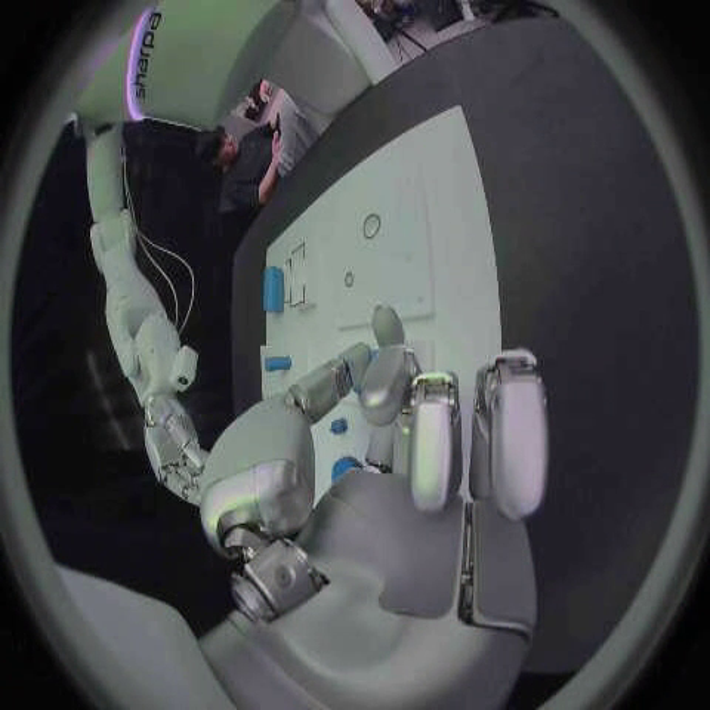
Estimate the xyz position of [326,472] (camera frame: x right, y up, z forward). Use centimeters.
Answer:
(-4.3, -12.7, 25.5)

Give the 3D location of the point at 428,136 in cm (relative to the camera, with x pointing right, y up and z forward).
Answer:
(6.9, 17.3, 14.6)

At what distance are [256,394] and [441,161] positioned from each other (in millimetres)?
470

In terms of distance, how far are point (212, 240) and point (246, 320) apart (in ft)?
2.96

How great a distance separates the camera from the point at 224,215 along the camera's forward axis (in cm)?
100.3

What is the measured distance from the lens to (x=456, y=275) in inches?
5.53

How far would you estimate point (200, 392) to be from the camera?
0.81 meters

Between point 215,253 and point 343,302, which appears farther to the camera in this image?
point 215,253

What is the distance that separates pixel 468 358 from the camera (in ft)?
0.45

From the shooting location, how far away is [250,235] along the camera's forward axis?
0.48m

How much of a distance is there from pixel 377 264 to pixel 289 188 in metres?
0.29

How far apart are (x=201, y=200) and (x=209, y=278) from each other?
1.472 ft

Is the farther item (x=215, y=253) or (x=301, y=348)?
(x=215, y=253)

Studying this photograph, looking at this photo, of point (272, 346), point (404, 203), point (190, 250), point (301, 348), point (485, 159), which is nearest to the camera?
point (485, 159)

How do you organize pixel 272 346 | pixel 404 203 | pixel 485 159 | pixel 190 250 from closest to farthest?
pixel 485 159 < pixel 404 203 < pixel 272 346 < pixel 190 250

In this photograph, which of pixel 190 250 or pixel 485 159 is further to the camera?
pixel 190 250

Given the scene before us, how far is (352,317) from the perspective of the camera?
206 mm

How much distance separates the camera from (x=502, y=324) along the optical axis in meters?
0.12

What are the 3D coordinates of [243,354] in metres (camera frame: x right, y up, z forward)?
(-0.307, 0.004, 0.488)

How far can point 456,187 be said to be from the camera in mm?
134

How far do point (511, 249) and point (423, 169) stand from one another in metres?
0.10

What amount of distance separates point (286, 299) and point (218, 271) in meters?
1.01

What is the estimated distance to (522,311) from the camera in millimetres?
110
